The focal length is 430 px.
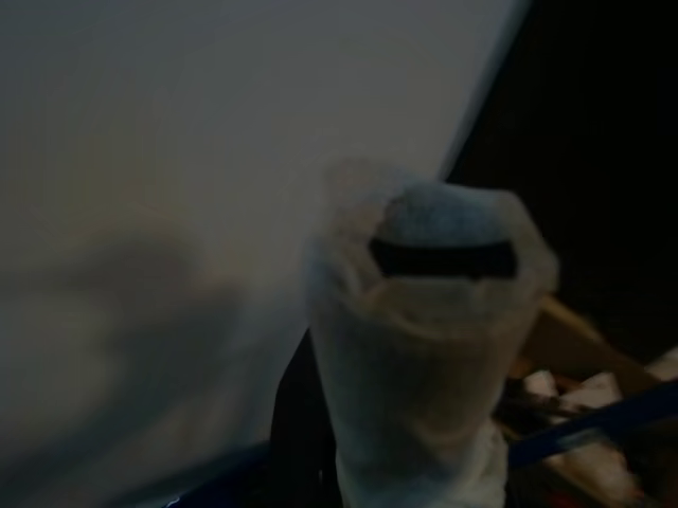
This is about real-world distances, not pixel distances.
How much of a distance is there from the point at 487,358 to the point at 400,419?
23 millimetres

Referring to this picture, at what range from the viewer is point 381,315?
0.082 meters

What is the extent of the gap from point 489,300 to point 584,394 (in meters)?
0.864

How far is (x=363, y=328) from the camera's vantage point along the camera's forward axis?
84 mm

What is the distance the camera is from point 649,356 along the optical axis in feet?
2.862

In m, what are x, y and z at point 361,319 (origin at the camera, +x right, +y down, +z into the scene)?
(0.003, 0.013, 0.083)

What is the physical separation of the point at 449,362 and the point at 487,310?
0.50 inches

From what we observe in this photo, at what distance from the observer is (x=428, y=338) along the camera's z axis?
8.1 cm

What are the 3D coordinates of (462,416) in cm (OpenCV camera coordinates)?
(2.5, 3.6, 9.4)

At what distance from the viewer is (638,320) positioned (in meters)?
0.880

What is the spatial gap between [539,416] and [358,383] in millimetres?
802

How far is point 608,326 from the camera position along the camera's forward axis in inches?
36.65

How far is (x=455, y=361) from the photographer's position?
0.084m

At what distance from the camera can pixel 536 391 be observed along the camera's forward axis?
80.9 centimetres

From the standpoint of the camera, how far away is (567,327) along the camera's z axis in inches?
31.35

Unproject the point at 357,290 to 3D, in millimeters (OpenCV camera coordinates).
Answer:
(2, 8, 84)
